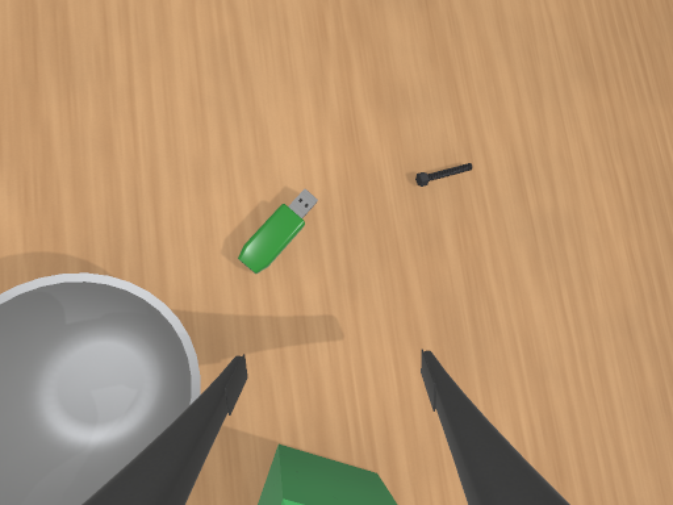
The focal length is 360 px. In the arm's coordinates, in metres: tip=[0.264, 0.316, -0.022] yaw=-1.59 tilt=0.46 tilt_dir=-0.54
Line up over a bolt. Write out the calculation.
Bolt: at (426, 178)
Spot straight below the gripper: (323, 355)
Offset right in the image ~ 0.053 m
Offset up in the image ~ 0.083 m
Image right, in the arm's axes = (cos(yaw), sin(yaw)) = (cos(-1.59), sin(-1.59)) = (-0.019, -1.000)
Image up, in the arm's axes = (-sin(yaw), cos(yaw)) = (1.000, -0.019)
Move = offset right * image right + offset up * image up = 0.053 * (-0.019, -1.000) + 0.083 * (1.000, -0.019) = (0.082, -0.055) m
New position = tip + move = (0.264, 0.316) + (0.082, -0.055) = (0.346, 0.261) m
Length of the move = sqrt(0.082**2 + (-0.055)**2) = 0.099 m
Already lined up (within 0.02 m)? 0.099 >= 0.02, so no
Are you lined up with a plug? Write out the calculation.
Plug: at (276, 233)
Spot straight below the gripper: (323, 355)
Offset right in the image ~ -0.021 m
Offset up in the image ~ 0.055 m
Image right, in the arm's axes = (cos(yaw), sin(yaw)) = (cos(-1.59), sin(-1.59)) = (-0.019, -1.000)
Image up, in the arm's axes = (-sin(yaw), cos(yaw)) = (1.000, -0.019)
Move = offset right * image right + offset up * image up = -0.021 * (-0.019, -1.000) + 0.055 * (1.000, -0.019) = (0.055, 0.020) m
New position = tip + move = (0.264, 0.316) + (0.055, 0.020) = (0.319, 0.336) m
Length of the move = sqrt(0.055**2 + 0.020**2) = 0.059 m
Lined up (within 0.02 m)? 0.059 >= 0.02, so no
